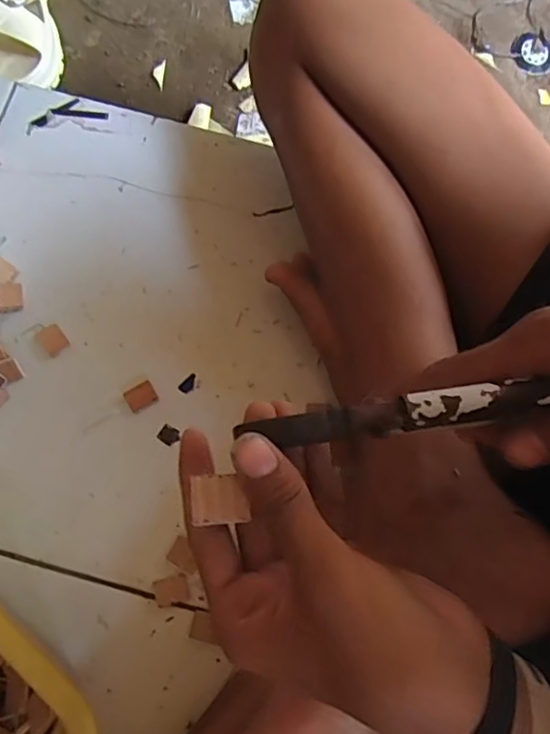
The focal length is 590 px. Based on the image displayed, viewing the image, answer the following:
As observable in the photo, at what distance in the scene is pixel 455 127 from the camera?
1.309ft

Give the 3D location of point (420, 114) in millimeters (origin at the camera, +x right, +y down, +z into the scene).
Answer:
(100, -173, 401)

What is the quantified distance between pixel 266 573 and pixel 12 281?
14.12 inches

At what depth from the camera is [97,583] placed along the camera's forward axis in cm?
44.0

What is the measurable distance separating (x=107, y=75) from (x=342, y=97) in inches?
15.54

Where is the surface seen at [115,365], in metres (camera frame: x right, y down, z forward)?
(-0.131, -0.002, 0.478)

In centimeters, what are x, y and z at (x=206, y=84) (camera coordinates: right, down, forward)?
(-8.0, -33.1, 68.0)

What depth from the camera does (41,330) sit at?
0.479 m

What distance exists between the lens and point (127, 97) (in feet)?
2.212

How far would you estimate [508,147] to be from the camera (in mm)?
397

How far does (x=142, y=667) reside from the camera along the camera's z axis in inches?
16.79

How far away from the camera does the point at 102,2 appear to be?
2.318ft

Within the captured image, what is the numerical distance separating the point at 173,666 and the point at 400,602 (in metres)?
0.276

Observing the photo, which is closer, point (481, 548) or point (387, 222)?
point (481, 548)

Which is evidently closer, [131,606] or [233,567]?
[233,567]

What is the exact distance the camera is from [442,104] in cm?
39.8

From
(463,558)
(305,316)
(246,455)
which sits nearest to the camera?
(246,455)

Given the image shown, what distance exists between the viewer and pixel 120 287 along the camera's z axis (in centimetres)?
49.8

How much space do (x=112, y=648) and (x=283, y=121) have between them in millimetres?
407

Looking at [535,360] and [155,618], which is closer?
[535,360]

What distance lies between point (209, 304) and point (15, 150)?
0.229m

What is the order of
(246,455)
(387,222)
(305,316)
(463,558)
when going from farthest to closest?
(305,316) > (387,222) > (463,558) > (246,455)

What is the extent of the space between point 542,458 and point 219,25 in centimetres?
66.3
